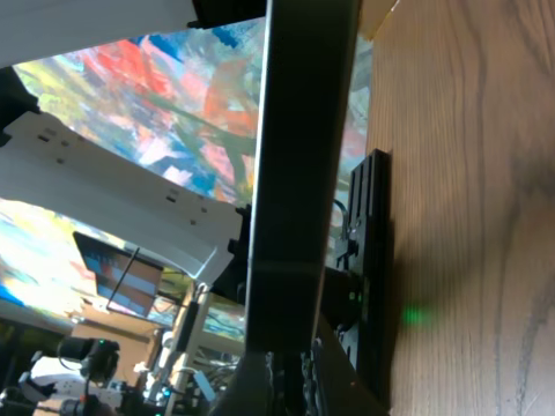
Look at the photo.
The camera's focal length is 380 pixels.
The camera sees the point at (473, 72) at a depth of 37.4 cm.
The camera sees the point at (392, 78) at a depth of 56.1 cm.
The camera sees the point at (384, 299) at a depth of 38.1 cm.
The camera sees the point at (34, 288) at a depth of 303.1 cm.
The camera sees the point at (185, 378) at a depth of 145.1 cm.
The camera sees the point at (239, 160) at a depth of 115.8 cm.
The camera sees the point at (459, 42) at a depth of 42.0 cm.
